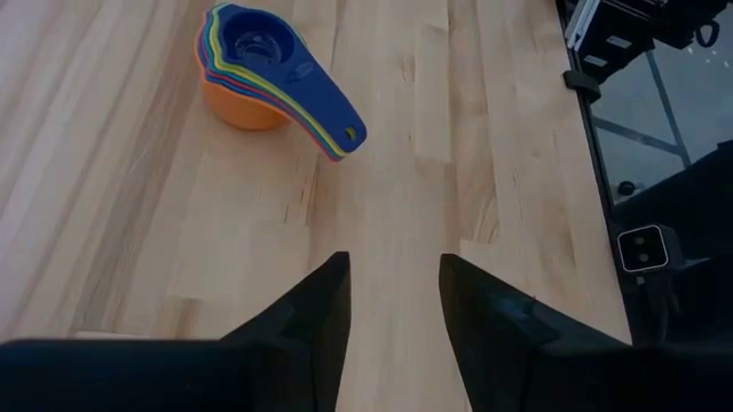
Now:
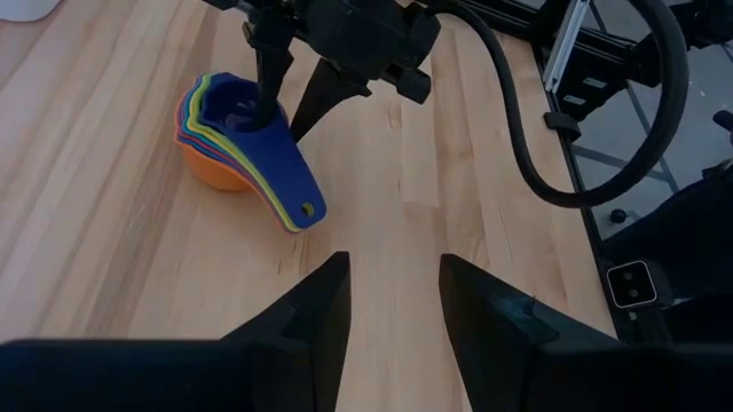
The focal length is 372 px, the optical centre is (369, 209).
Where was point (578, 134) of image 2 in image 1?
[598, 96]
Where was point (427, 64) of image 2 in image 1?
[445, 13]
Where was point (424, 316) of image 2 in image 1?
[431, 271]
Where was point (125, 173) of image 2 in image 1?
[127, 113]
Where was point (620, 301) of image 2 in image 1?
[629, 265]
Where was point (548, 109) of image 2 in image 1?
[568, 67]
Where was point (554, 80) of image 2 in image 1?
[577, 36]
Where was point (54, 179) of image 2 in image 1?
[53, 116]
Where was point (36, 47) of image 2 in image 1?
out of view
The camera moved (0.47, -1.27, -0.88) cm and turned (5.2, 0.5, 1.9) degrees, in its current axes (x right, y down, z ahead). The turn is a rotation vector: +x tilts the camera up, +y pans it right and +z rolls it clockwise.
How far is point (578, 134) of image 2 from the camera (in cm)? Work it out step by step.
Same point in image 1: (598, 96)
Lens distortion: small
Corrected for the turn = (598, 96) rotated by (-5.2, -0.5, -1.9) degrees = (585, 125)
Parallax in y = 125 − 134 = -9 px, too small to triangulate
Depth ≈ 52.8 cm
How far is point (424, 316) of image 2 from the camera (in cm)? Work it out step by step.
Same point in image 1: (431, 271)
Lens distortion: small
Corrected for the turn = (431, 271) rotated by (-5.2, -0.5, -1.9) degrees = (431, 304)
Parallax in y = 304 − 316 = -12 px
Pixels from centre = 304 − 209 = 95 px
Depth = (focal length × move down − pixels from centre × move ahead) ÷ parallax = (372 × (-1.27) − 95 × (-0.88)) ÷ (-12) = (-472.44 − (-83.6)) ÷ (-12) = -388.84 ÷ (-12) = 32.4 cm
